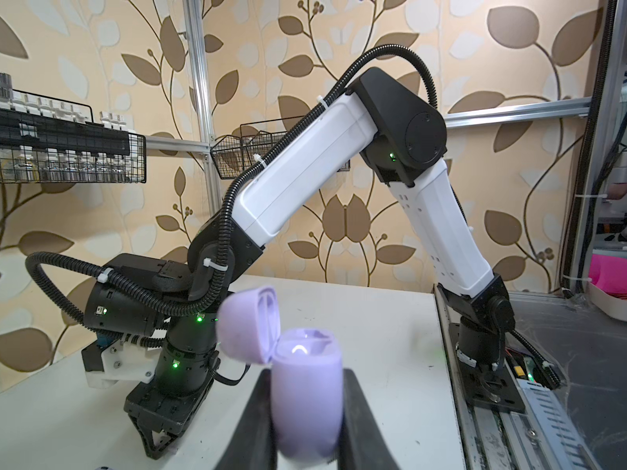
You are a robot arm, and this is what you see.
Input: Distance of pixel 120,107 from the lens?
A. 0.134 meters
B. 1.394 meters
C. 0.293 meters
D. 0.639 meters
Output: D.
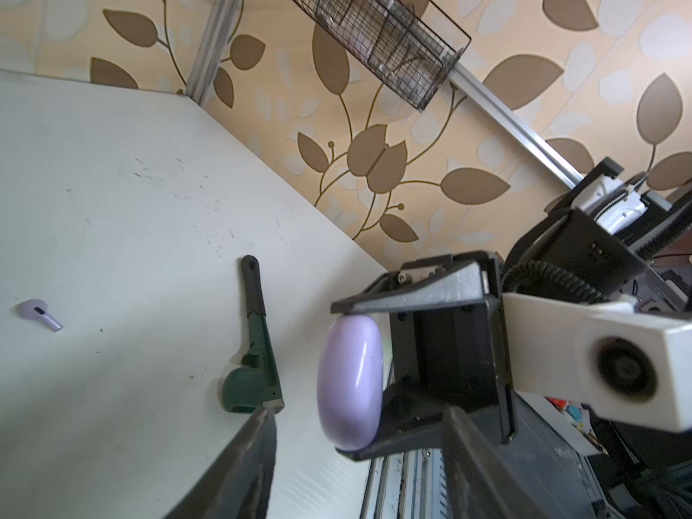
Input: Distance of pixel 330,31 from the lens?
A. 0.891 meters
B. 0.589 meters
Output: B.
